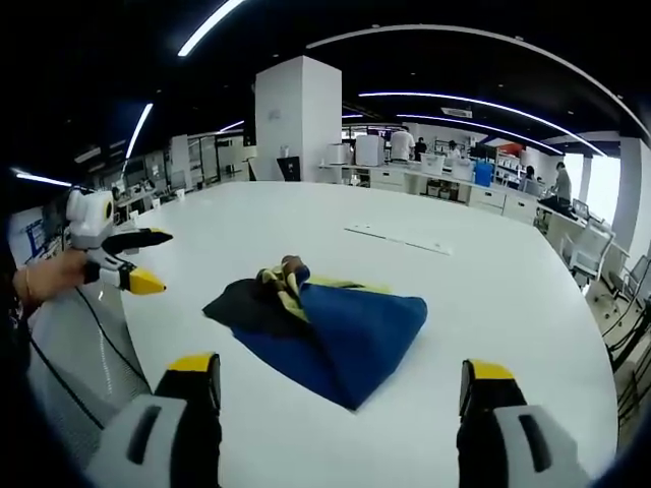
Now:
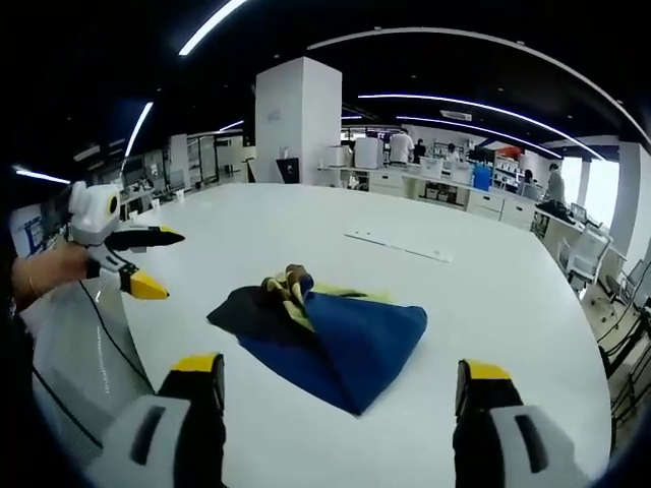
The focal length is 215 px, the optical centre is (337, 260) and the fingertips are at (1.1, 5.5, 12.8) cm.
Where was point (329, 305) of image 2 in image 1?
[326, 295]
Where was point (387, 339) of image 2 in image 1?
[385, 330]
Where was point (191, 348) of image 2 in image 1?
[188, 343]
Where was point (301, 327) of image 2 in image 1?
[296, 318]
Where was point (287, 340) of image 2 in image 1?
[282, 331]
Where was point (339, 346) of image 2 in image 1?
[335, 337]
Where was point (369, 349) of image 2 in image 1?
[366, 340]
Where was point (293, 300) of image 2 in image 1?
[288, 290]
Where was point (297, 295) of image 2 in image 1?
[292, 285]
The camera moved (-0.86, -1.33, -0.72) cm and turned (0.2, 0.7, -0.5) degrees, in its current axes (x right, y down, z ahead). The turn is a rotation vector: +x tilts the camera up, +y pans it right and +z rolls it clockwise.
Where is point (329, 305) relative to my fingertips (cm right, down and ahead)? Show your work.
Same point in image 1: (326, 295)
Lens distortion: small
With the camera's turn undone = (326, 295) rotated by (-0.2, -0.7, 0.5) degrees = (323, 296)
Disparity in y = 296 - 305 = -9 px, too small to triangulate
Depth ~ 27.9 cm
Right of the camera = (x - centre x) * depth / focal length = (329 - 337) * 27.9 / 215 = -1.0 cm
Down from the camera = (y - centre y) * depth / focal length = (305 - 260) * 27.9 / 215 = 5.8 cm
From the fingertips = (right, down, depth) - fingertips = (-1.0, 5.8, 27.9) - (1.1, 5.5, 12.8) = (-2.1, 0.3, 15.1) cm
Would the fingertips close on that exact spot? no
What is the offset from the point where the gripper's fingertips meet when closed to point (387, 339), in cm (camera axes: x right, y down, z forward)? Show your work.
Same point in image 1: (385, 330)
Lens distortion: small
With the camera's turn undone = (385, 330) rotated by (-0.2, -0.7, 0.5) degrees = (382, 331)
Disparity in y = 331 - 339 = -8 px, too small to triangulate
Depth ~ 23.7 cm
Right of the camera ~ 5.9 cm
Down from the camera ~ 9.3 cm
From the fingertips = (right, down, depth) - fingertips = (5.9, 9.3, 23.7) - (1.1, 5.5, 12.8) = (4.8, 3.8, 10.9) cm
Would the fingertips close on that exact spot? no
